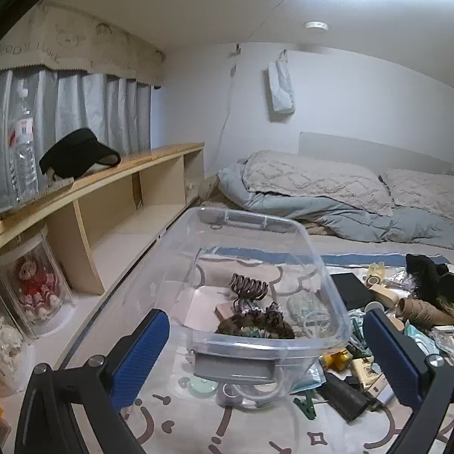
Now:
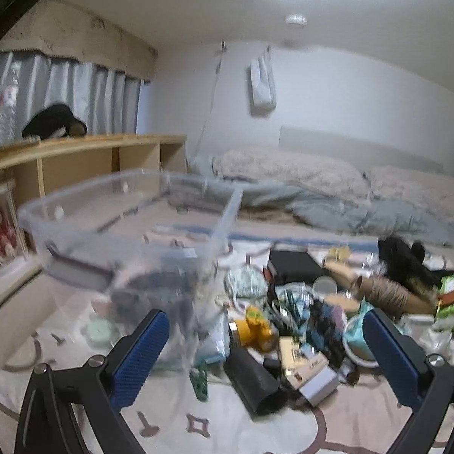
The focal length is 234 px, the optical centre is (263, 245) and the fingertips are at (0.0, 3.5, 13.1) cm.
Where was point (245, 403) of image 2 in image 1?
[341, 414]
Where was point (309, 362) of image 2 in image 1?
[381, 377]
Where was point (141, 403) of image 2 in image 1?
[267, 434]
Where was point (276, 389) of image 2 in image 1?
[366, 401]
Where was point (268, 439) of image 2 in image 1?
[363, 435]
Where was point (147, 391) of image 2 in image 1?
[266, 423]
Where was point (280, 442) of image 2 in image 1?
[370, 435]
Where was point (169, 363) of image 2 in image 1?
[276, 396]
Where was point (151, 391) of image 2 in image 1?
[269, 422]
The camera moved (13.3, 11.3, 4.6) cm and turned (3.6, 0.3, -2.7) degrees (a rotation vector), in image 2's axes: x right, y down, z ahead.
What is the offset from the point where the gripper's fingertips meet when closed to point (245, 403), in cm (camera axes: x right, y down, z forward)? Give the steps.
Match in image 1: (341, 414)
Lens distortion: too large to triangulate
Estimated depth ≈ 23.0 cm
Right of the camera ≈ -2.2 cm
Down from the camera ≈ 18.8 cm
Offset = (right, down, depth) - fingertips = (-2.2, 18.8, 23.0) - (0.0, 3.5, 13.1) = (-2.2, 15.3, 9.9) cm
Between the fingers? no
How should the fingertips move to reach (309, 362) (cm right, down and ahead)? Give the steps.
Match in image 1: (381, 377)
Lens distortion: too large to triangulate
Estimated depth ≈ 25.3 cm
Right of the camera ≈ 5.5 cm
Down from the camera ≈ 14.2 cm
Offset = (right, down, depth) - fingertips = (5.5, 14.2, 25.3) - (0.0, 3.5, 13.1) = (5.5, 10.7, 12.2) cm
Between the fingers? no
